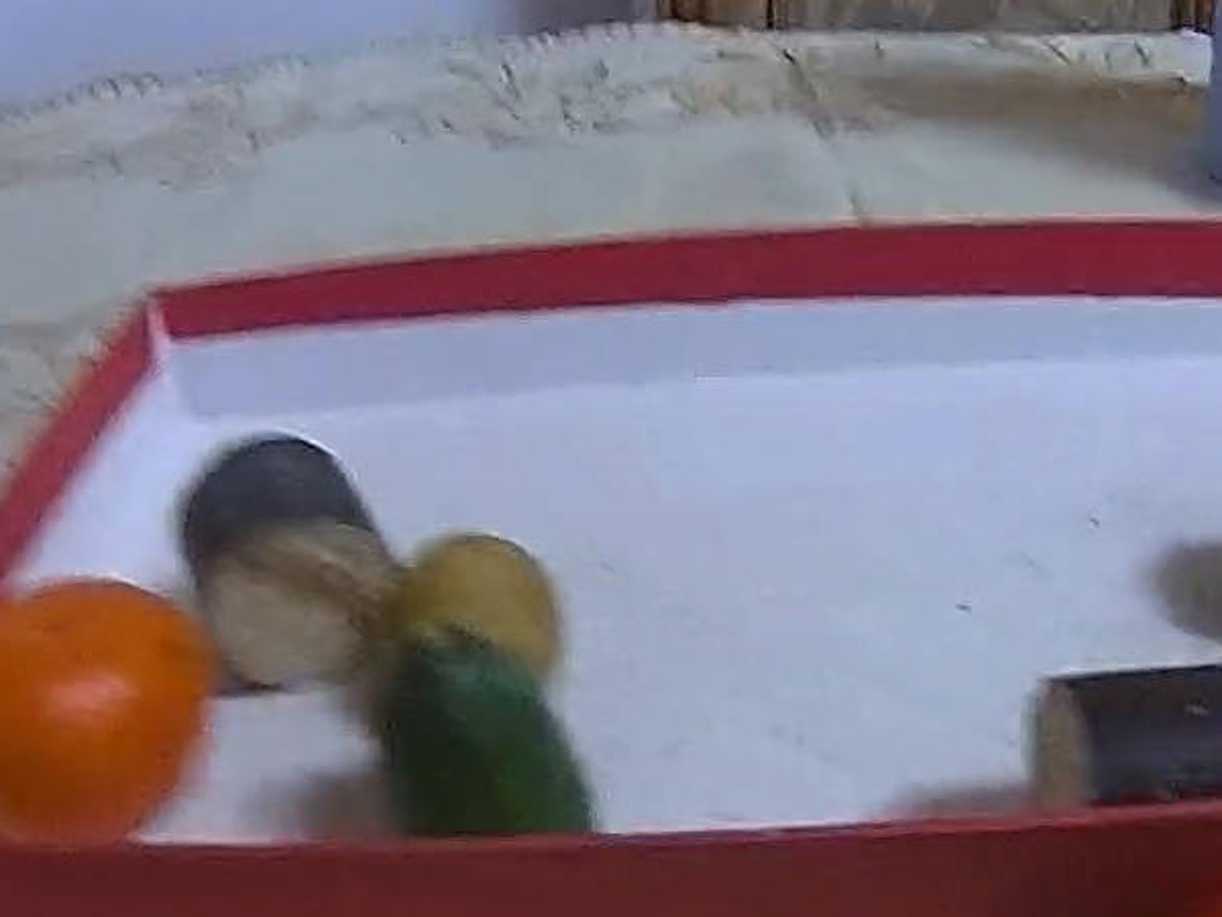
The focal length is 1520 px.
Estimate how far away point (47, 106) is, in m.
0.616
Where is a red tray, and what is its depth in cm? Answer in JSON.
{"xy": [795, 416], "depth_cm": 32.2}
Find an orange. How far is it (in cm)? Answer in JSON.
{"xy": [82, 683], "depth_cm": 20.1}
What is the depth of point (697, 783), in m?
0.228
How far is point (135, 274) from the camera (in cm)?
41.6
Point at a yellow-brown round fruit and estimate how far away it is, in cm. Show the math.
Location: (467, 583)
Edges: (403, 577), (558, 618)
Apparent size = √((558 − 403)² + (618 − 577)²) = 160 px
Real size ≈ 2.5 cm
Depth = focal length × real size / apparent size = 1520 × 2.5 / 160 = 23.8 cm
